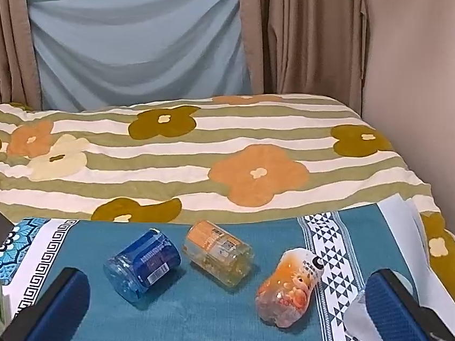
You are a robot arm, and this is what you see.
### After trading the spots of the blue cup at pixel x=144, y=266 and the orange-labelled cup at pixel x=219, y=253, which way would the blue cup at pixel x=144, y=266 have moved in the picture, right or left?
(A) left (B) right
(B) right

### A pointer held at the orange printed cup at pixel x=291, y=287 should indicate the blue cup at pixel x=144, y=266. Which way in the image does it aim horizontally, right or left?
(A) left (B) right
(A) left

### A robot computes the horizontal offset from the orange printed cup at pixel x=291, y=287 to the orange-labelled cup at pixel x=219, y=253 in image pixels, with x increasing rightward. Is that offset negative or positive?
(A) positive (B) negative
(B) negative

